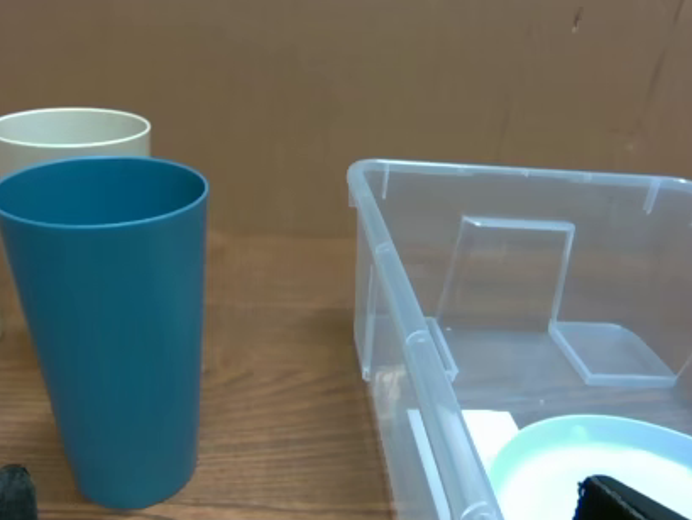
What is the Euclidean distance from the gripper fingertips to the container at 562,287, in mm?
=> Approx. 423 millimeters
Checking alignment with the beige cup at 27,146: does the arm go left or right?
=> Left
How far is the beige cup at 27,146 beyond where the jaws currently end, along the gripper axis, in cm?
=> Approx. 22 centimeters
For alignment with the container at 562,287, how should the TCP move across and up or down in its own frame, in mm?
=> 211 millimeters to the right, 120 millimeters down
